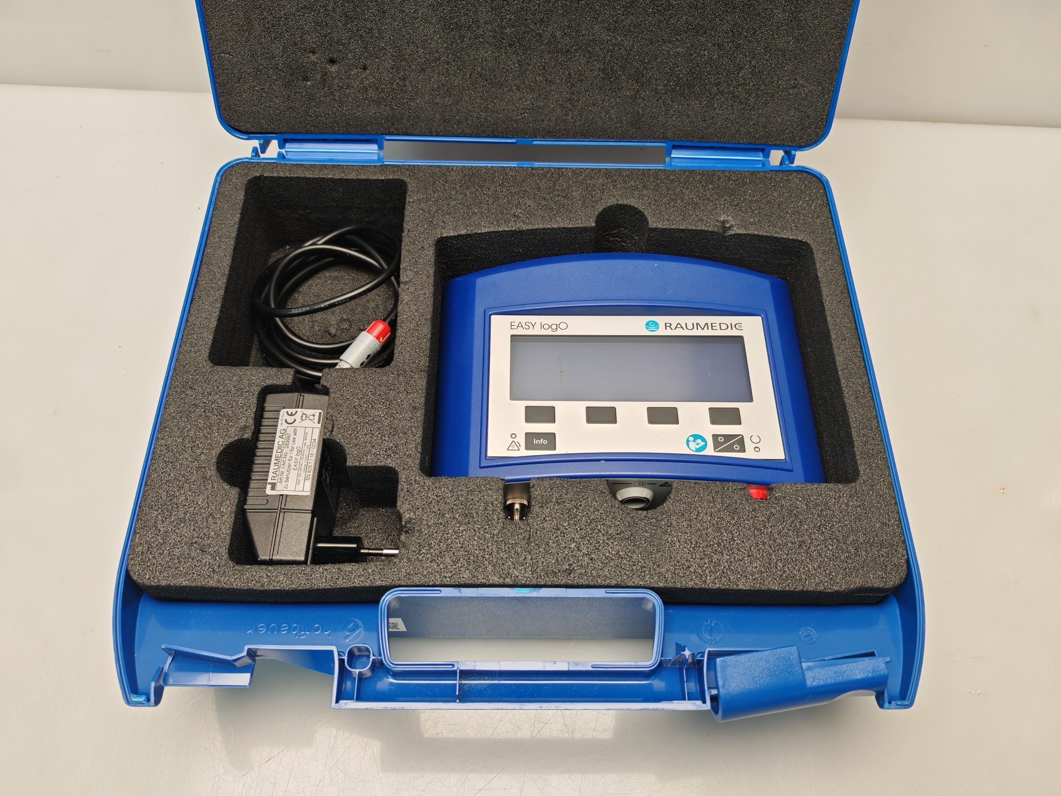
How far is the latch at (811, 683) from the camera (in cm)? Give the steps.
Edge pixels: (717, 687), (889, 660)
Actual size ≈ 7.8 cm
Size in pixels = sqrt((889 - 717)^2 + (687 - 660)^2) = 174 px
Focal length ≈ 830 px
Distance from the camera = focal length * actual size / size in pixels = 830 * 7.8 / 174 = 37.2 cm
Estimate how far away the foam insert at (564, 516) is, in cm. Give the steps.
Edge pixels: (145, 482), (894, 482)
Actual size ≈ 43.6 cm
Size in pixels = 894 - 145 = 749 px
Distance from the camera = focal length * actual size / size in pixels = 830 * 43.6 / 749 = 48.3 cm
